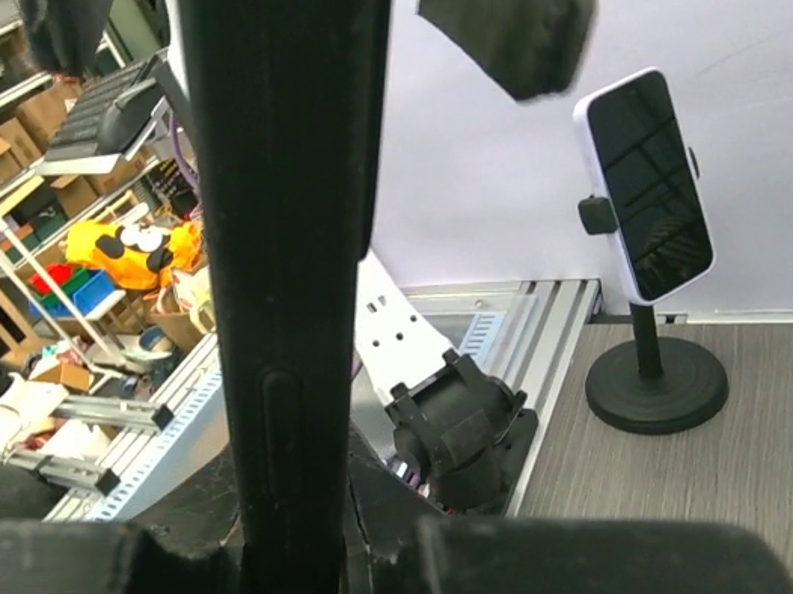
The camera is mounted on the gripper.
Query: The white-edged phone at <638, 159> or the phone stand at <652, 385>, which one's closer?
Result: white-edged phone
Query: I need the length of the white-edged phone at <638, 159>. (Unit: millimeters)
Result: 149
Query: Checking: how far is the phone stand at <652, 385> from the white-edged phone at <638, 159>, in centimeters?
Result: 21.5
